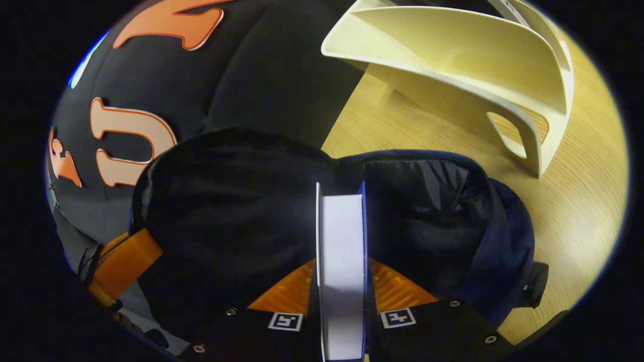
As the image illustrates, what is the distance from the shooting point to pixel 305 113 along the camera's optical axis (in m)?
0.451

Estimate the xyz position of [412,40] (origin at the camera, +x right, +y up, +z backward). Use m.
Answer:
(0.123, 0.224, -0.185)

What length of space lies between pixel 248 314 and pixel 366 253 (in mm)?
81

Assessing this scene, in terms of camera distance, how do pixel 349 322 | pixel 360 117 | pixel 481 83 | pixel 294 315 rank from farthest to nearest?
pixel 360 117 → pixel 481 83 → pixel 349 322 → pixel 294 315

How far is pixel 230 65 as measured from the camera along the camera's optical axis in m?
0.292

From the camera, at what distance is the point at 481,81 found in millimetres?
168

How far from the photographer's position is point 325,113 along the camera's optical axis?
0.468 metres

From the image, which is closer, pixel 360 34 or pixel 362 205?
pixel 362 205

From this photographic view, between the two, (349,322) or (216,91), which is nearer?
(349,322)

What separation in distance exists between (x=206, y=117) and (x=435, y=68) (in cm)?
44.5

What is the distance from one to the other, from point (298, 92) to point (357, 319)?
45.5cm

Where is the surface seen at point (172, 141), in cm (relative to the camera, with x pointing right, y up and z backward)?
(-32.9, 9.5, -32.9)

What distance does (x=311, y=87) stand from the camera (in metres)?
0.404

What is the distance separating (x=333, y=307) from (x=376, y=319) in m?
0.047

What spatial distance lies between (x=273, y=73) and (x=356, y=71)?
20.8 cm

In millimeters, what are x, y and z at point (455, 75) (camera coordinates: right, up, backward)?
(198, 180, -204)

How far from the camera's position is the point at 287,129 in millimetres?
454

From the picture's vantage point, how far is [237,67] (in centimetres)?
30.1

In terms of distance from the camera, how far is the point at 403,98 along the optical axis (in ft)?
1.025

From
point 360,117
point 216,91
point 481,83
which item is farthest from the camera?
point 360,117

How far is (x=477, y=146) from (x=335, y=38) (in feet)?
0.773

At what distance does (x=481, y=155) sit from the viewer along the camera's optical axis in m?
0.190

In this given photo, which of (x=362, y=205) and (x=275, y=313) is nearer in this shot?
(x=275, y=313)
